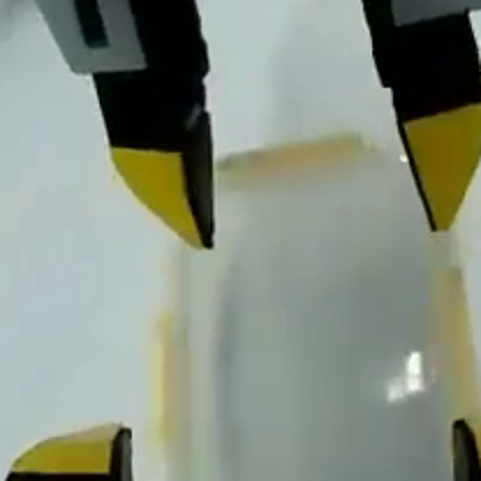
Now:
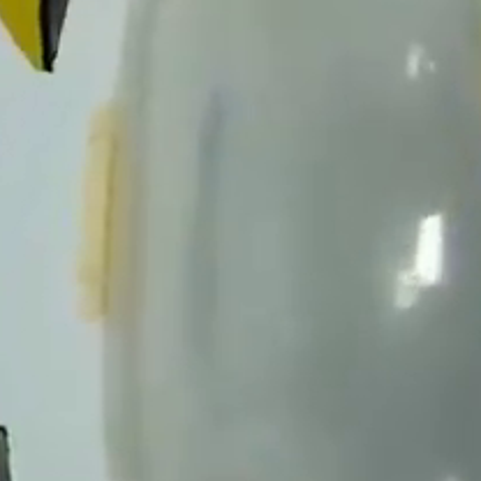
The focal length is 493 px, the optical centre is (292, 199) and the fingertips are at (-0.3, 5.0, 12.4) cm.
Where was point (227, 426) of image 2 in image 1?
out of view
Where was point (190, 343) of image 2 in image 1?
[229, 466]
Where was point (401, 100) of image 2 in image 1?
[381, 277]
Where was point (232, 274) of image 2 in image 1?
[258, 417]
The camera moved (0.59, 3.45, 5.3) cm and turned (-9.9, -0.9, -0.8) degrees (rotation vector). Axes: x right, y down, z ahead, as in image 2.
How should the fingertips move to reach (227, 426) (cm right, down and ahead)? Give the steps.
Match in image 1: out of view, so can't triangulate
Depth by eye ≈ 17.1 cm
Right of the camera ≈ -2.4 cm
Down from the camera ≈ 8.6 cm
From the fingertips = (right, down, depth) - fingertips = (-2.4, 8.6, 17.1) - (-0.3, 5.0, 12.4) = (-2.1, 3.6, 4.7) cm
Between the fingers? no
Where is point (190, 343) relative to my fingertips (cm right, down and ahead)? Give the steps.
Match in image 1: (229, 466)
Lens distortion: too large to triangulate
Depth by eye ≈ 18.3 cm
Right of the camera ≈ -3.9 cm
Down from the camera ≈ 5.6 cm
From the fingertips = (right, down, depth) - fingertips = (-3.9, 5.6, 18.3) - (-0.3, 5.0, 12.4) = (-3.6, 0.6, 5.9) cm
Between the fingers? no
